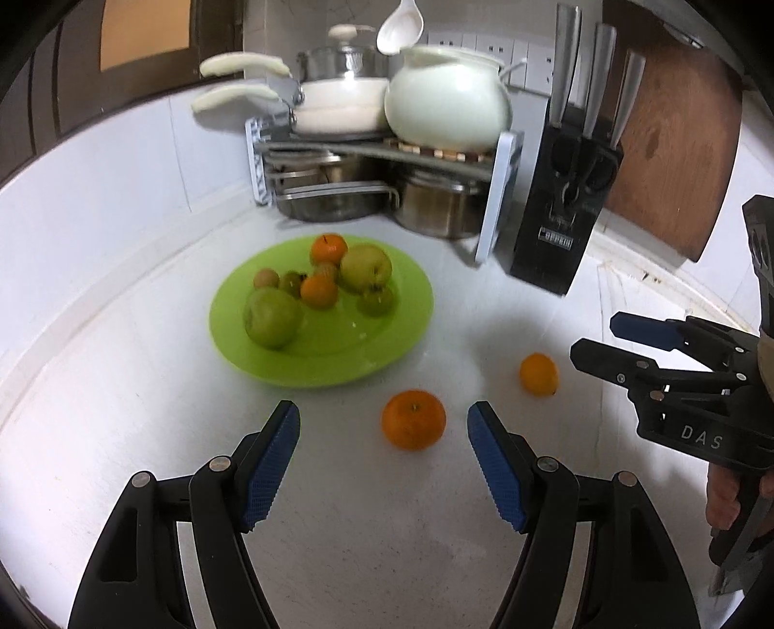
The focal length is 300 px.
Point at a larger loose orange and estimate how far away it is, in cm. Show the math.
Location: (413, 420)
Edge pixels: (380, 420), (446, 420)
Span in the image = 446 - 380 = 66 px
Physical span ≈ 4.2 cm
Distance from the camera = focal length * physical span / span in the image = 300 * 4.2 / 66 = 19.1 cm
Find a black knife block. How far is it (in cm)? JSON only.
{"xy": [563, 207], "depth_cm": 26.5}
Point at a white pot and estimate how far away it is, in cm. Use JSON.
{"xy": [447, 101], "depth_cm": 23.4}
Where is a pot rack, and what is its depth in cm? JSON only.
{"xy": [371, 149], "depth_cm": 31.0}
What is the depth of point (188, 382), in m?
0.220
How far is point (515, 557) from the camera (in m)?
0.136
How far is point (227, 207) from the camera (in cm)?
42.2
